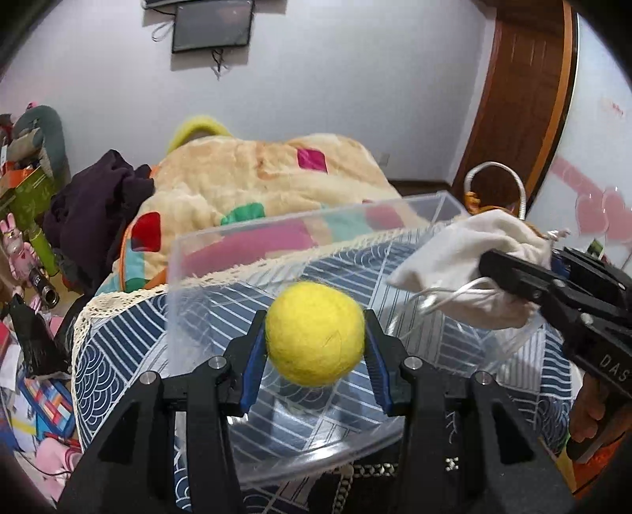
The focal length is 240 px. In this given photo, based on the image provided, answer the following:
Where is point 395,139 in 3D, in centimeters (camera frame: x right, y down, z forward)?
(59.9, -87.6, 162.0)

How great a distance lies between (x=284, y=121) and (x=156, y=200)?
1.07 m

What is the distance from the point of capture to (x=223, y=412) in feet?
0.20

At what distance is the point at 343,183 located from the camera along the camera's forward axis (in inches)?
23.46

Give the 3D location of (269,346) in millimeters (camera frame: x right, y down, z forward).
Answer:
(-20, 38, 96)

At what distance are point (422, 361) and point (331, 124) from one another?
157.6cm

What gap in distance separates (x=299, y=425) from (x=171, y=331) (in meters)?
0.11

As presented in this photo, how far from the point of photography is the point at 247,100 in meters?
1.10

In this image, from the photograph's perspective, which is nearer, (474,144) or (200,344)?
(200,344)

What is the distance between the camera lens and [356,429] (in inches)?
5.40

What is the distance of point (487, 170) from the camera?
5.321ft

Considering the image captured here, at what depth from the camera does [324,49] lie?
101.2cm

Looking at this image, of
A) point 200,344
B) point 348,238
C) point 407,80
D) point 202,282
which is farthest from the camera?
point 407,80

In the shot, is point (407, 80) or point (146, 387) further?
point (407, 80)

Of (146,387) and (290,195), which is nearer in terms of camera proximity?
(146,387)

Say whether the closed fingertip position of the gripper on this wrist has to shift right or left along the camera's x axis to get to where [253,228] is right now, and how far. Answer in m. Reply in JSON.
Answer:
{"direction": "left", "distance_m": 0.046}

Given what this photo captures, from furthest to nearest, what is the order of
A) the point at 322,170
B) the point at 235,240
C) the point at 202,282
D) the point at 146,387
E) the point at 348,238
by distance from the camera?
the point at 322,170 → the point at 348,238 → the point at 202,282 → the point at 235,240 → the point at 146,387

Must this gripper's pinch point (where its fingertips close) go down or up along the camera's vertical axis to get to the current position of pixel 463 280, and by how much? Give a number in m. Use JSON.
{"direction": "up", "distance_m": 0.020}

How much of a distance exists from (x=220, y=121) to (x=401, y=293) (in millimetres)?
1343

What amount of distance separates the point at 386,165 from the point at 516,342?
5.941 feet

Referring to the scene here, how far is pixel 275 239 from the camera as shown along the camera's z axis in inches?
7.56

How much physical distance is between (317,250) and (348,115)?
4.838 feet

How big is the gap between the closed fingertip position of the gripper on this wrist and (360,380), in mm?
75

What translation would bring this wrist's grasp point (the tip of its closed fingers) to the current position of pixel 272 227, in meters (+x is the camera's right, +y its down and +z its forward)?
(-0.033, -0.056, 0.050)

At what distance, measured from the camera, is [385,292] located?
0.22 m

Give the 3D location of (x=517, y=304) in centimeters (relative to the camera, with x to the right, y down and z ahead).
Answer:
(11.7, 2.8, 10.3)

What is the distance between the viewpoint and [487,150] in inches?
61.71
